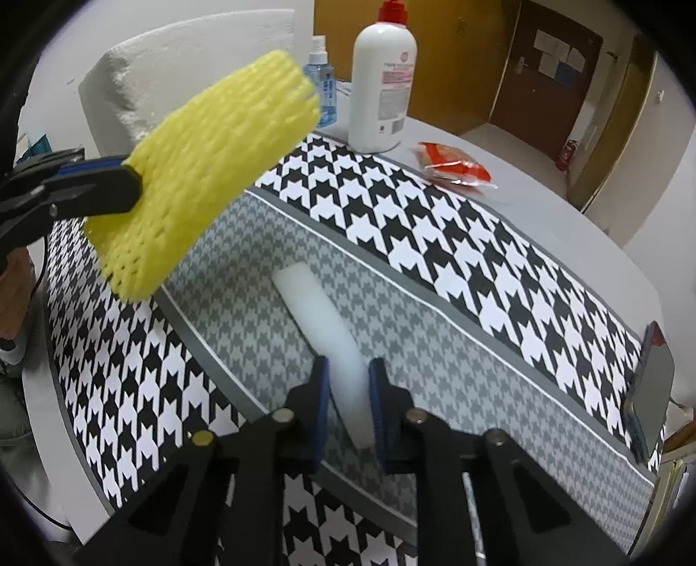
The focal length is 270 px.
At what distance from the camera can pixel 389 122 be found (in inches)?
8.30

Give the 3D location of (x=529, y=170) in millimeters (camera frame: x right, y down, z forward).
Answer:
(1703, -1181, 1882)

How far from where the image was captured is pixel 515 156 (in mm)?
2022

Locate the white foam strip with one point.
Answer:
(319,317)

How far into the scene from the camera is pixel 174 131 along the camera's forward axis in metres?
0.07

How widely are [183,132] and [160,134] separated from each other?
0.039 ft

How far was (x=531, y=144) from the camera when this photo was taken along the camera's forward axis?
2336mm

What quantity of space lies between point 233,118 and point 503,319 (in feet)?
0.49

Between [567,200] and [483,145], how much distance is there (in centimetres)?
96.5

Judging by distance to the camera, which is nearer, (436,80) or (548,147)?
(436,80)

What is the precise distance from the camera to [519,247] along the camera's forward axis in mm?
152

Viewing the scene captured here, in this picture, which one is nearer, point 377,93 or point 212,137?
point 212,137

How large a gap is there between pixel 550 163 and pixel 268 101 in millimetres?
3512

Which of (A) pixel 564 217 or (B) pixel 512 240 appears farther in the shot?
(A) pixel 564 217

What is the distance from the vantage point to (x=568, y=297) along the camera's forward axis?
134 millimetres

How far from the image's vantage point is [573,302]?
132 mm

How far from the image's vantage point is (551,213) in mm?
182

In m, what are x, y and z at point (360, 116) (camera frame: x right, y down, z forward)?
(0.010, -0.154, 0.191)
